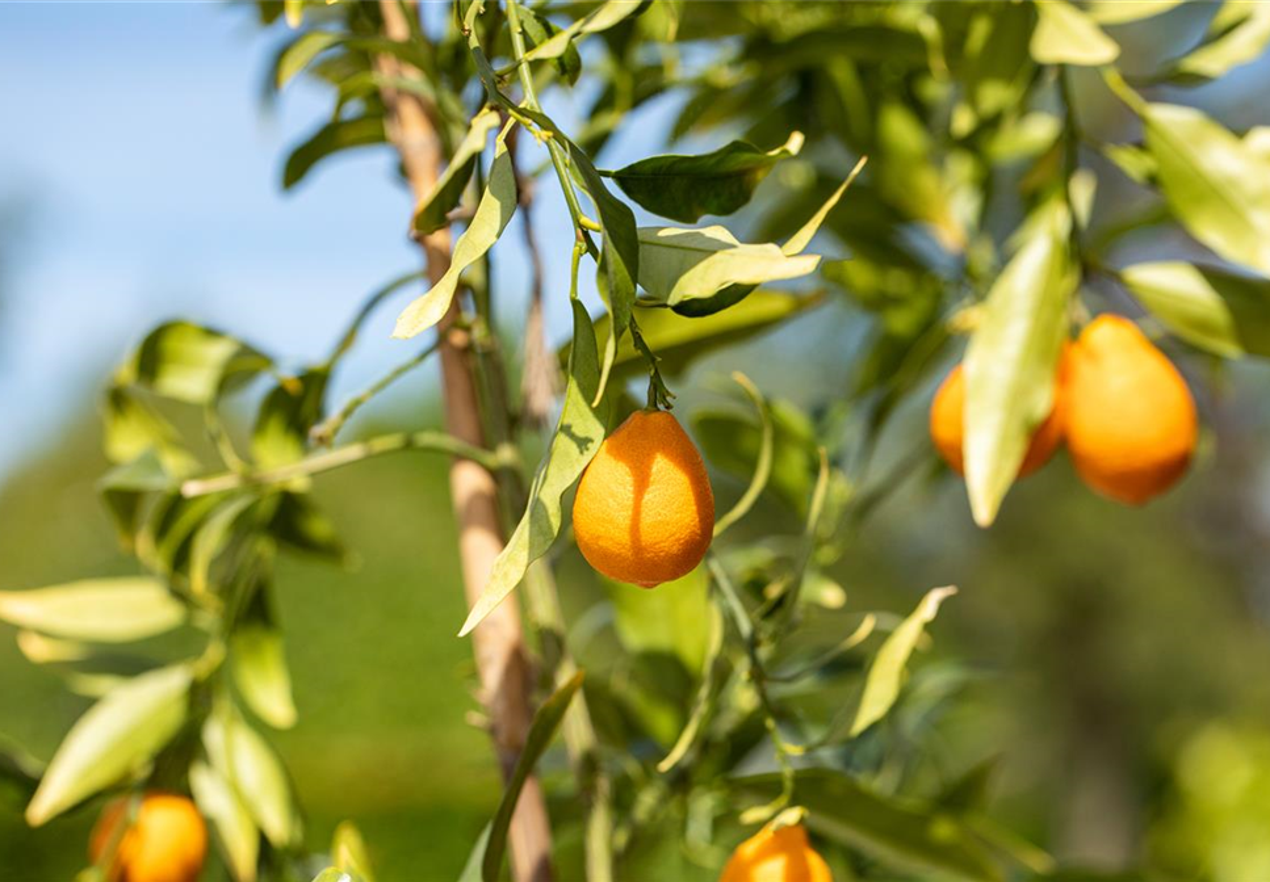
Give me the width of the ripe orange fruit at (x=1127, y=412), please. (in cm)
3.8 cm
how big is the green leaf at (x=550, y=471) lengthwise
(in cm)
6.8 cm
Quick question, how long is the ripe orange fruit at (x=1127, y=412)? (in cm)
5.5 cm
